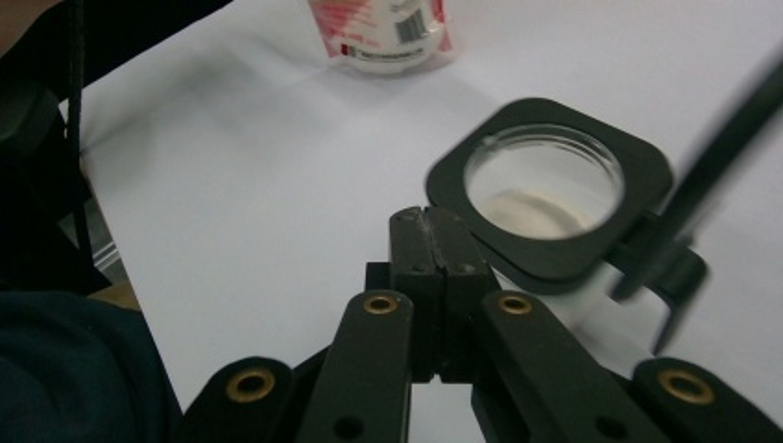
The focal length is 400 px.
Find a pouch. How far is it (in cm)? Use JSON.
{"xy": [383, 32], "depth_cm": 29.8}
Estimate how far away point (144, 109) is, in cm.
40.5
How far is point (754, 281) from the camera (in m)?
0.184
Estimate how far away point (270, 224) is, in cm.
28.3
